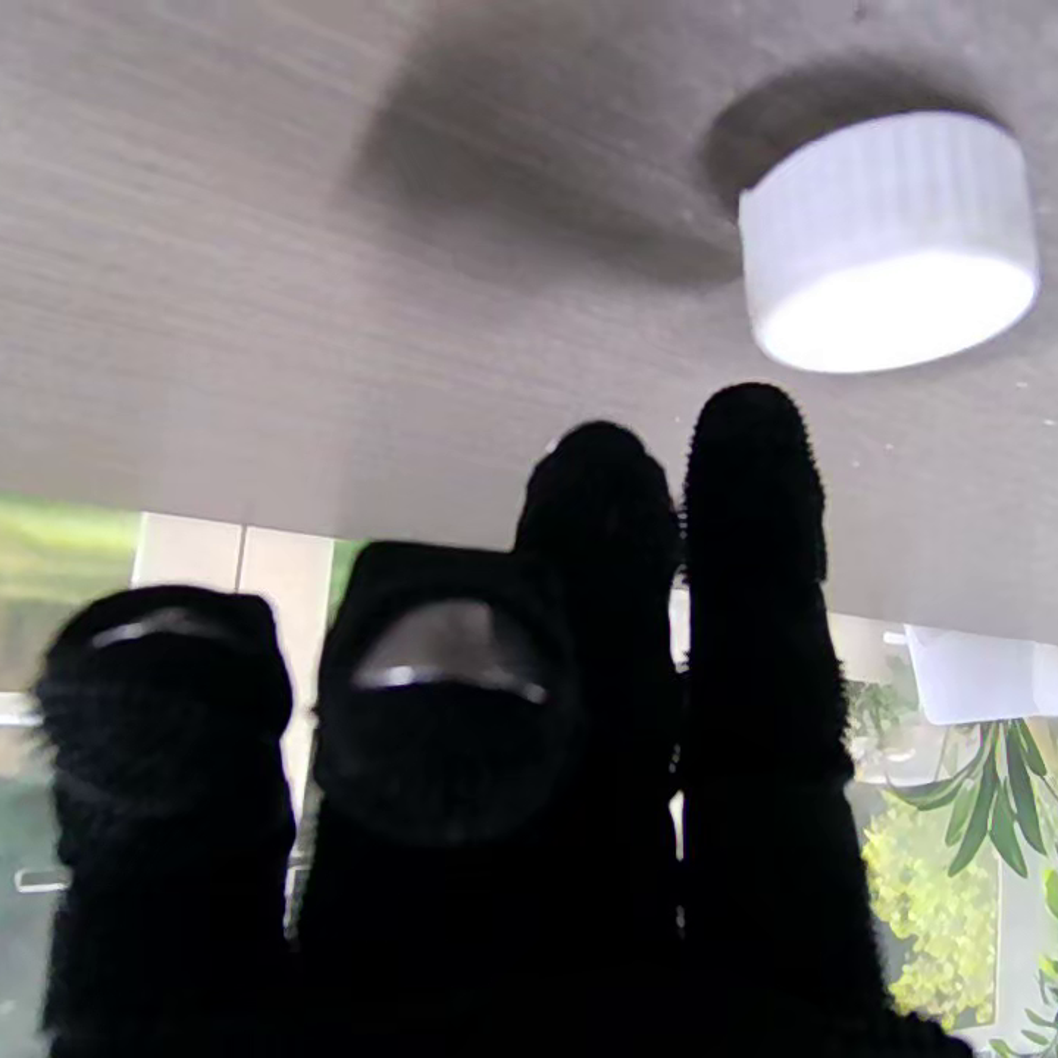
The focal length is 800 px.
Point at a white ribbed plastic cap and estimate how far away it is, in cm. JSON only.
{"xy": [886, 222], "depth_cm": 8.2}
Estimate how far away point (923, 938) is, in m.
0.574
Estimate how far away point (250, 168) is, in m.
0.098
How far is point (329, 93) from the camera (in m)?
0.084
